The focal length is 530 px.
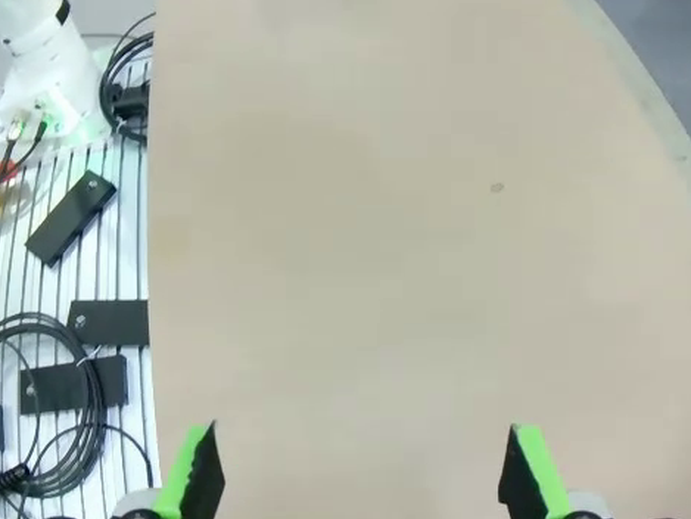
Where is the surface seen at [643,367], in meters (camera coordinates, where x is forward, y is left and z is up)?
(0.429, -0.278, -0.097)

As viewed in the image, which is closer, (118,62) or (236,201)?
(236,201)

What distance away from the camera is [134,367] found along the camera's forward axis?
1.918 ft

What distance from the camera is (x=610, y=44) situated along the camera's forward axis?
6.316 feet

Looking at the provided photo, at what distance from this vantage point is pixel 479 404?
0.420 metres

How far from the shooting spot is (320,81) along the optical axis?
588 millimetres

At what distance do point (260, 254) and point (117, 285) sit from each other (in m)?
0.266

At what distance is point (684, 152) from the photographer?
1662 millimetres

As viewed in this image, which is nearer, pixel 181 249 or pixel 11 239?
pixel 181 249

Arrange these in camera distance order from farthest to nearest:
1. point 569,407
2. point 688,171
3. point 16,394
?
1. point 688,171
2. point 16,394
3. point 569,407

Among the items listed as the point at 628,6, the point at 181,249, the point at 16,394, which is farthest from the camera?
the point at 628,6

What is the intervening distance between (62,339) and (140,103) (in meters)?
0.382

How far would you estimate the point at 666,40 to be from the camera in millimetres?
1978

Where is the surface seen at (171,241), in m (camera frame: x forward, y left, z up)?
(0.496, 0.170, 0.019)

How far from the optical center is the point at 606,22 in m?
2.000

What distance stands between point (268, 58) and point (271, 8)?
0.109 meters

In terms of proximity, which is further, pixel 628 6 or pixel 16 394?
pixel 628 6

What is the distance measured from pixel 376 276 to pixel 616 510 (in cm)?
30.2

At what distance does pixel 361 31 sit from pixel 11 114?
54.6 centimetres

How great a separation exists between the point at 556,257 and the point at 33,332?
2.016 ft

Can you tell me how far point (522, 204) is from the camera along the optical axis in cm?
50.8

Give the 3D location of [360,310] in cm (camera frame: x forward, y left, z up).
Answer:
(46.0, -1.3, -4.4)

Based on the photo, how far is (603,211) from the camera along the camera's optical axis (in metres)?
0.505
